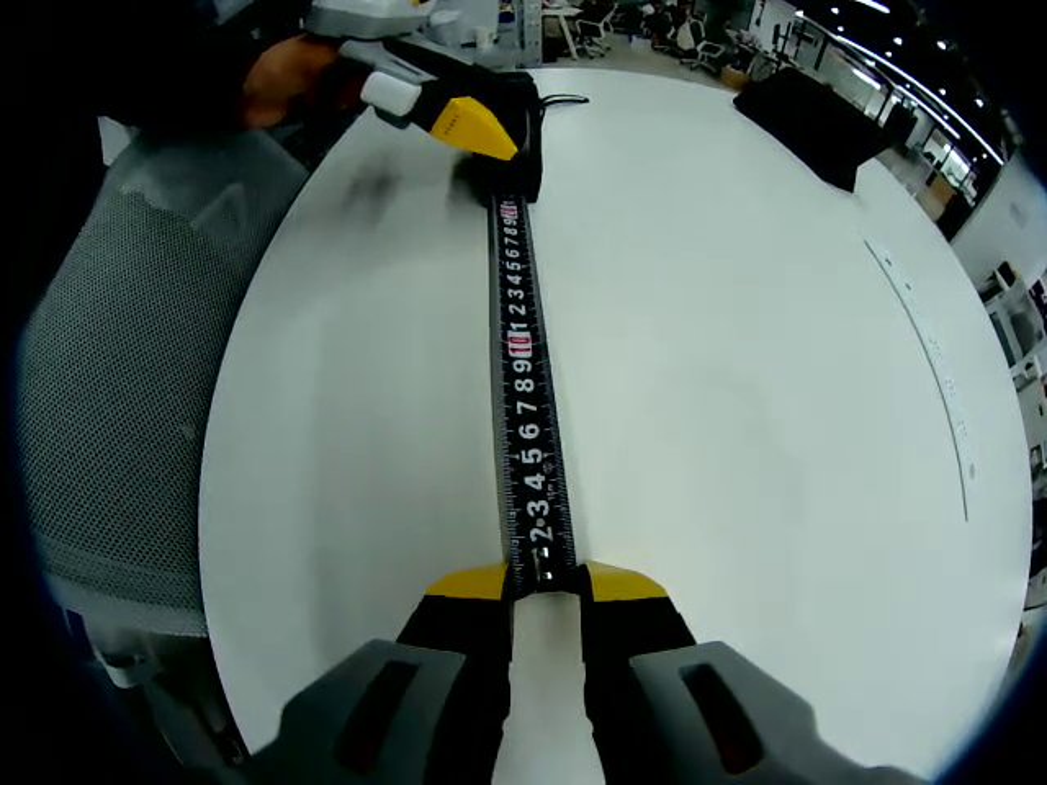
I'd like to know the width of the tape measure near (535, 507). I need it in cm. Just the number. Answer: 2.3
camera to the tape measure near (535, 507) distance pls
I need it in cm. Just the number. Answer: 12.0
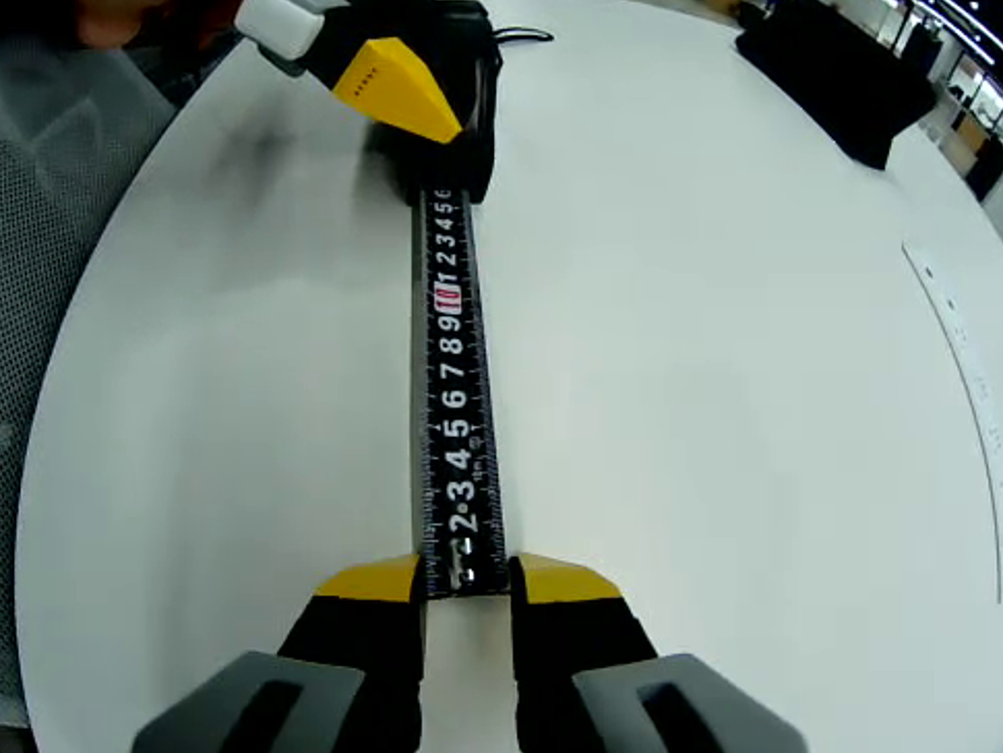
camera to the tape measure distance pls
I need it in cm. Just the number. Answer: 11.4
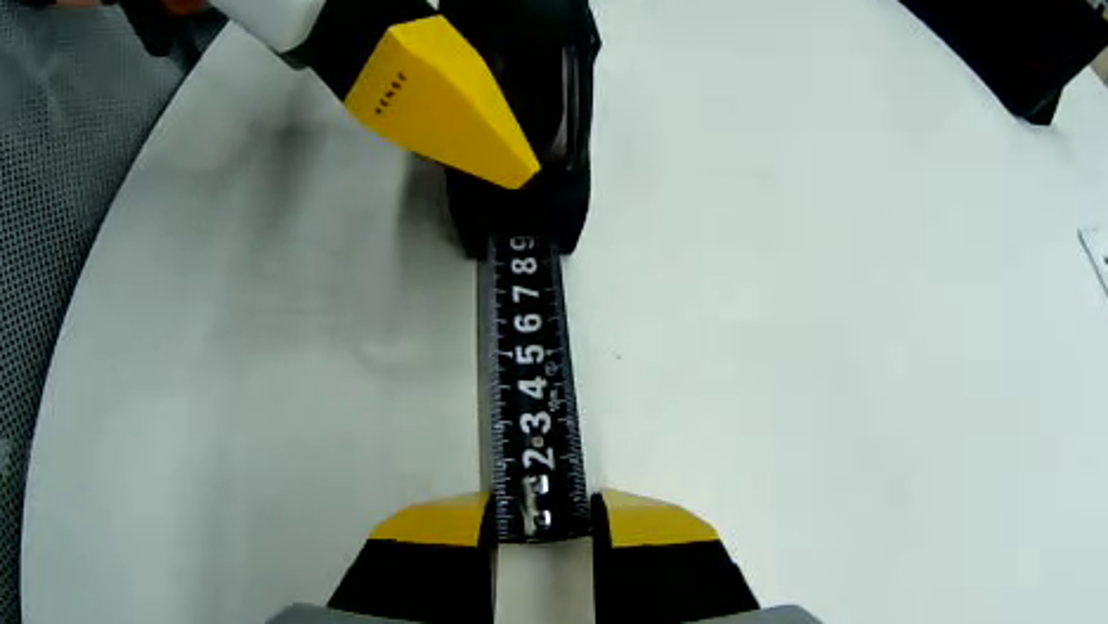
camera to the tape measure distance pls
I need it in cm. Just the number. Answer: 11.4
